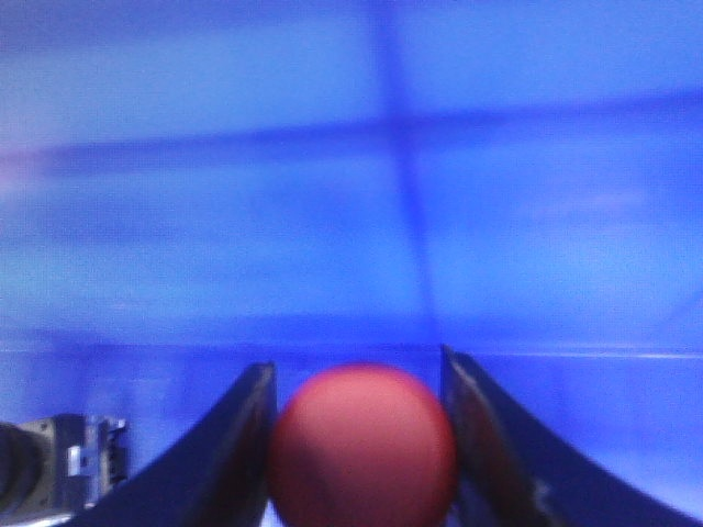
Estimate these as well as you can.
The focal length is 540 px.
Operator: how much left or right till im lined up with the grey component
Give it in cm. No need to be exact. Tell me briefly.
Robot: 8 cm to the left or so.
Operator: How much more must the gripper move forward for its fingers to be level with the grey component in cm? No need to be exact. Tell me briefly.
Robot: The grey component is 2 cm ahead.
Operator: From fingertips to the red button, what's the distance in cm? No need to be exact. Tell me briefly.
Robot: Estimated at 2 cm.
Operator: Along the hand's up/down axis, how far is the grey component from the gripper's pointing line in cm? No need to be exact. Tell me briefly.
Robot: I'd say 3 cm down.
